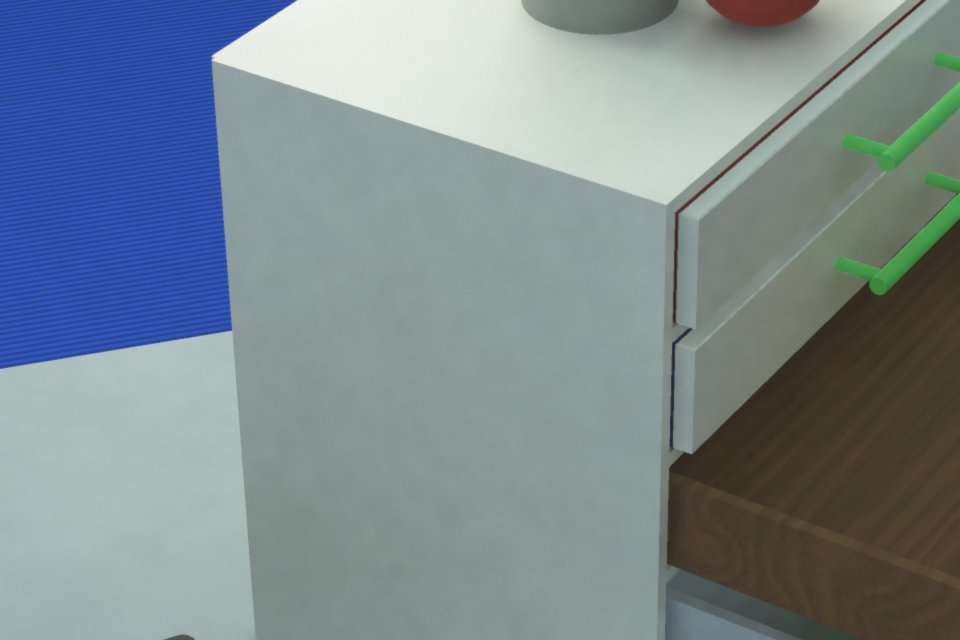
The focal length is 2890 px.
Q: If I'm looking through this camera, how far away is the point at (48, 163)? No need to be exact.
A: Along the camera's viewing axis, the point at (48, 163) is 3.8 meters out.
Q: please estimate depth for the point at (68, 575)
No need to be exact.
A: Measured from the camera, the point at (68, 575) is 1.9 meters away.
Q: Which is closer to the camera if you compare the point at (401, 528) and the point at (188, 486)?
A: Of the point at (401, 528) and the point at (188, 486), the one in front from the camera's view is the point at (401, 528).
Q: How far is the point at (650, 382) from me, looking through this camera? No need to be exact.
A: The range from the camera to the point at (650, 382) is 1.5 meters.
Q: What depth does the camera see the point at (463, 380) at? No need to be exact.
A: In camera coordinates, the point at (463, 380) has a depth of 1.6 meters.
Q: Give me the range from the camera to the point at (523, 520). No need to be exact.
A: In this image, the depth of the point at (523, 520) is roughly 1.6 meters.
